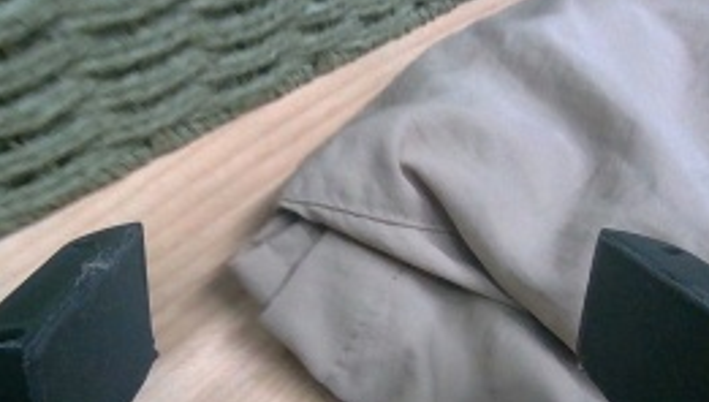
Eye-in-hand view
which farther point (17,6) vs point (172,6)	point (172,6)
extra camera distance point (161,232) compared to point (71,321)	0.07 meters
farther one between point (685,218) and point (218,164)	point (218,164)
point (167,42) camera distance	0.13 meters
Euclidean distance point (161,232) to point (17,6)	0.06 meters
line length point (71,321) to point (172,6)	0.08 meters
